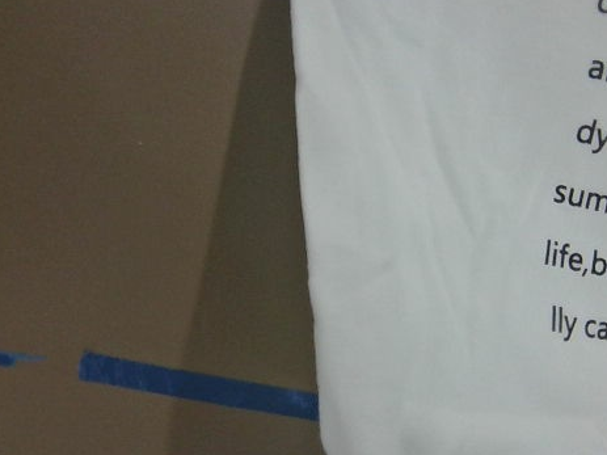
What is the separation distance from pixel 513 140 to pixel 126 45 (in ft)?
0.433

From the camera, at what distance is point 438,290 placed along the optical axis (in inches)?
8.25

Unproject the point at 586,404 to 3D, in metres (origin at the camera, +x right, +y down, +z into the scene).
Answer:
(0.103, 0.065, 0.219)

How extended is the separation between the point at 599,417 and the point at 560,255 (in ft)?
0.207

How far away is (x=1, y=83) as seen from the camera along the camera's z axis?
7.75 inches

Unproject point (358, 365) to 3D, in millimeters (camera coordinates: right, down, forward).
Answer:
(18, 44, 197)

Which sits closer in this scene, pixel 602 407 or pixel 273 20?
pixel 273 20

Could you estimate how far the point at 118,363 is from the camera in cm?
21.0

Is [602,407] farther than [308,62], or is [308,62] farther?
[602,407]

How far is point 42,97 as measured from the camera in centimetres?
19.8

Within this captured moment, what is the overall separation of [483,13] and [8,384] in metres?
0.201

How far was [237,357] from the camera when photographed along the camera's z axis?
213 mm

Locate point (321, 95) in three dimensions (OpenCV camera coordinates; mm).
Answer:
(6, -43, 198)

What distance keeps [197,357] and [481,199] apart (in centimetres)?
11.2

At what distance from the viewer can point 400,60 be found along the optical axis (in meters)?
0.200

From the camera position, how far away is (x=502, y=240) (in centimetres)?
21.0

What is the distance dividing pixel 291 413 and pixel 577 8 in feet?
0.561

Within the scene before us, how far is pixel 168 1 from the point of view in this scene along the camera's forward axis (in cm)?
19.7

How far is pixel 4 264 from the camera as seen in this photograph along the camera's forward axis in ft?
0.669
